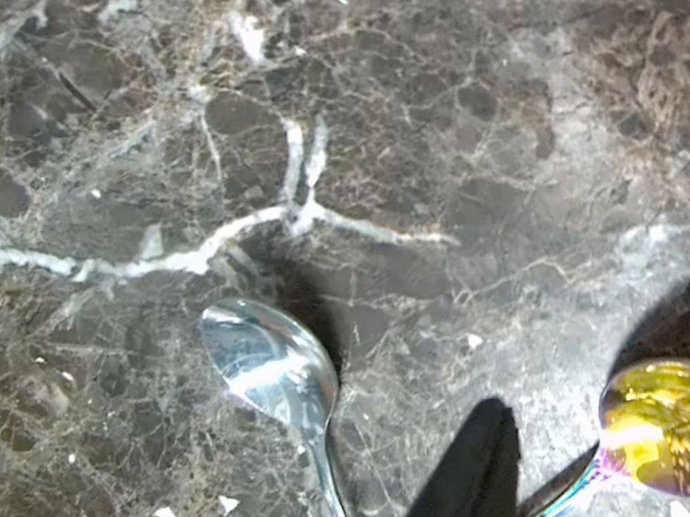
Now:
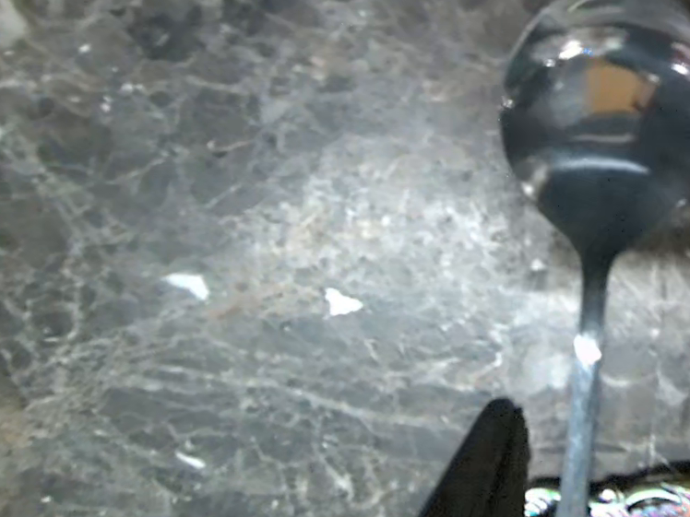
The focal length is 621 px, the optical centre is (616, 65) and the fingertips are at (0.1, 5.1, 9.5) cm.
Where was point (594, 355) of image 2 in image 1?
[350, 500]
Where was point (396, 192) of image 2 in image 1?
[225, 429]
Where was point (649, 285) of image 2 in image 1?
[356, 442]
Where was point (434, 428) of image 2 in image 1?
out of view
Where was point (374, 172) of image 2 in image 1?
[213, 422]
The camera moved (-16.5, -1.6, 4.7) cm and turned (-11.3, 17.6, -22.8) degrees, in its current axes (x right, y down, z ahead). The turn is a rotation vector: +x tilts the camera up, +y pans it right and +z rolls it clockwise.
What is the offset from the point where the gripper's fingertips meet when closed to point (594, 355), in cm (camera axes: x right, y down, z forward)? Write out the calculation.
In image 1: (350, 500)
Lens distortion: small
Without the rotation = (350, 500) rotated by (11.3, -17.6, 22.8) degrees = (-28, 231)
Parallax in x = -28 - 594 = -622 px
Pixels from centre = -28 - 616 = -644 px
Depth = (focal length * move right - pixels from centre * move ahead) / parallax = (621 * (-16.5) - (-644) * 4.7) / (-622) = (-10246.5 - (-3026.8)) / (-622) = -7219.7 / (-622) = 11.6 cm
Right of the camera ~ -0.4 cm
Down from the camera ~ 5.0 cm
Offset = (right, down, depth) - fingertips = (-0.4, 5.0, 11.6) - (0.1, 5.1, 9.5) = (-0.5, -0.1, 2.1) cm
Between the fingers? no
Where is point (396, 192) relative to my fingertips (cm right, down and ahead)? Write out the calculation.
In image 1: (225, 429)
Lens distortion: small
Without the rotation = (225, 429) rotated by (11.3, -17.6, 22.8) degrees = (-194, 113)
Parallax in x = -194 - 396 = -590 px
Pixels from centre = -194 - 616 = -810 px
Depth = (focal length * move right - pixels from centre * move ahead) / parallax = (621 * (-16.5) - (-810) * 4.7) / (-590) = (-10246.5 - (-3807)) / (-590) = -6439.5 / (-590) = 10.9 cm
Right of the camera = (x - centre x) * depth / focal length = (396 - 616) * 10.9 / 621 = -3.9 cm
Down from the camera = (y - centre y) * depth / focal length = (192 - 65) * 10.9 / 621 = 2.2 cm
Offset = (right, down, depth) - fingertips = (-3.9, 2.2, 10.9) - (0.1, 5.1, 9.5) = (-4.0, -2.9, 1.4) cm
Between the fingers? no
